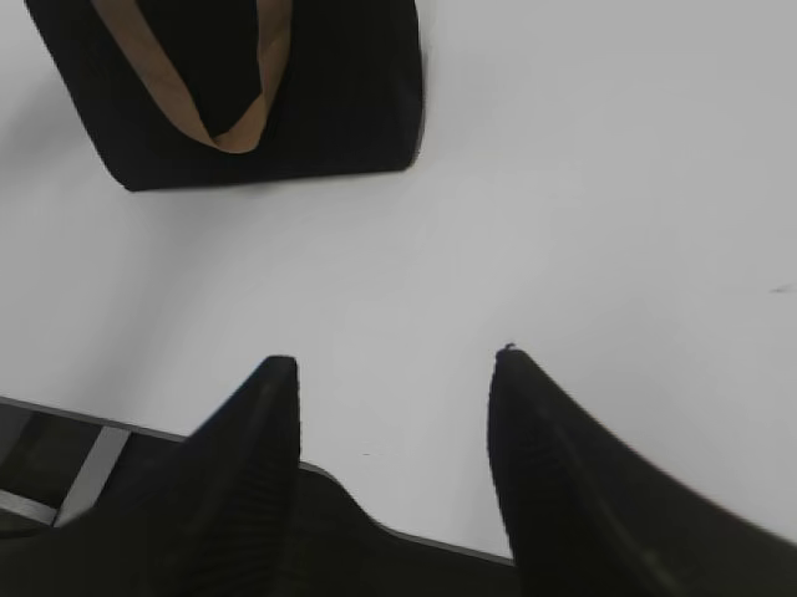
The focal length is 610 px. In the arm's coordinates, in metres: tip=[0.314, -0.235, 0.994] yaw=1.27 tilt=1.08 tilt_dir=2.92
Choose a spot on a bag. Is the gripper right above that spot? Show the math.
Bag: pixel (194, 92)
Spot straight below the gripper: (459, 592)
Offset right in the image ≈ -0.147 m
Offset up in the image ≈ 0.295 m
Image right, in the arm's axes = (cos(yaw), sin(yaw)) = (cos(1.27), sin(1.27)) = (0.296, 0.955)
Image up, in the arm's axes = (-sin(yaw), cos(yaw)) = (-0.955, 0.296)
Move = offset right × image right + offset up × image up = -0.147 × (0.296, 0.955) + 0.295 × (-0.955, 0.296) = (-0.325, -0.053) m
Target = tip + move = (0.314, -0.235) + (-0.325, -0.053) = (-0.011, -0.288) m
Distance to move = √((-0.325)² + (-0.053)²) = 0.329 m
Lined up (within 0.02 m)? 0.329 ≥ 0.02, so no
